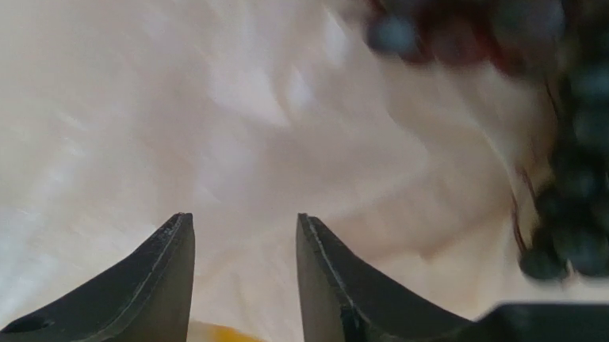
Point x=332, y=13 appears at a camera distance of twenty-one centimetres.
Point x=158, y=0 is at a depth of twenty centimetres.
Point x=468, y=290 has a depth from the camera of twenty-seven centimetres.
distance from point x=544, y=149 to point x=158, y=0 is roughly nineteen centimetres
